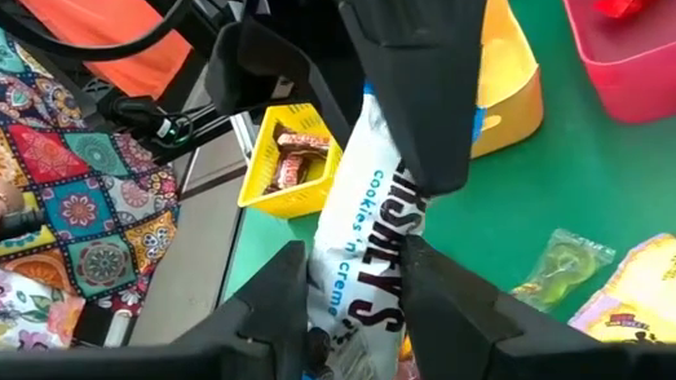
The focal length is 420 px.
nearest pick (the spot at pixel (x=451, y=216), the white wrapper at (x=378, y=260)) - The white wrapper at (x=378, y=260)
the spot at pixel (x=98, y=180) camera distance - 231.0 cm
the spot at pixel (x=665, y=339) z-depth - 21.1 cm
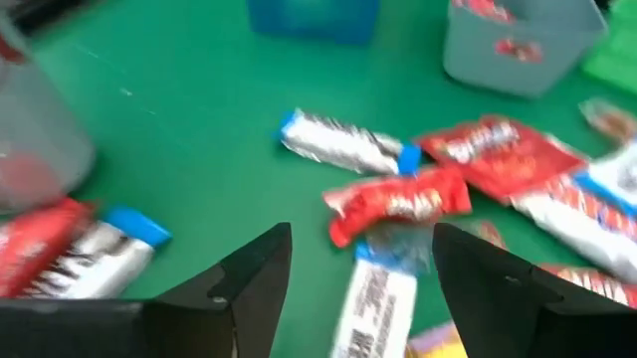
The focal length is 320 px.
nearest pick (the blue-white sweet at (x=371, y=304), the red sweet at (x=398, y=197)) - The blue-white sweet
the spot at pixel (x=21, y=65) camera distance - 13.6 cm
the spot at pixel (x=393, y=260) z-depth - 16.2 cm
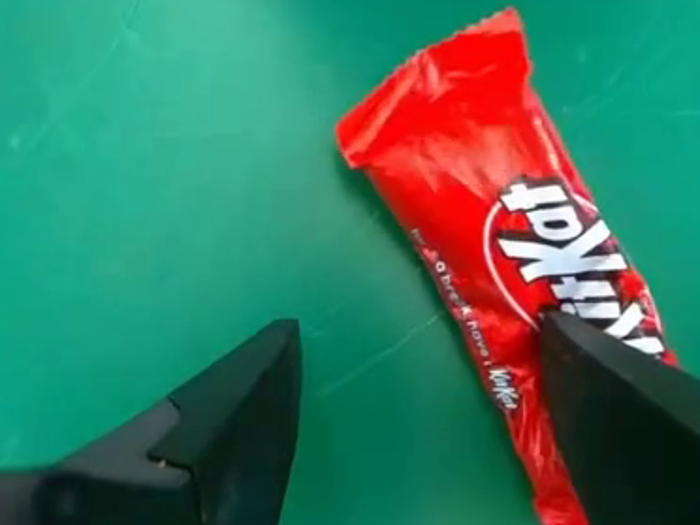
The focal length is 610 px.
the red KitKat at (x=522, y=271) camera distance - 10.5 cm
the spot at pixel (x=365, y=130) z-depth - 10.7 cm
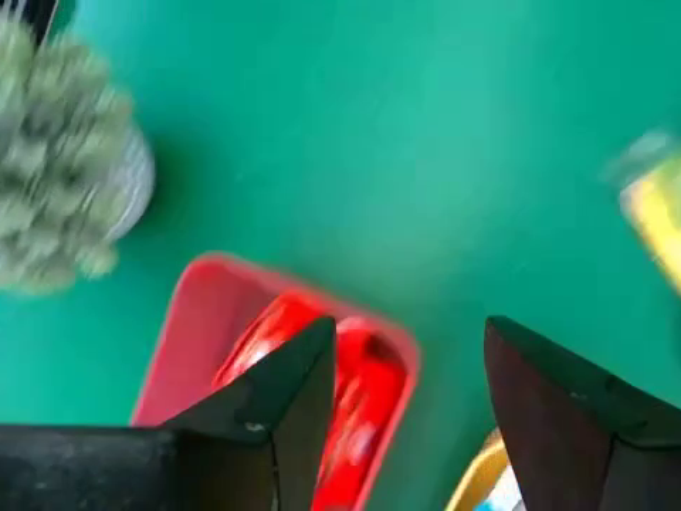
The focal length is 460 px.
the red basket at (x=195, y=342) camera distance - 26.2 cm
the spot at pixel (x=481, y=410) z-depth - 25.4 cm
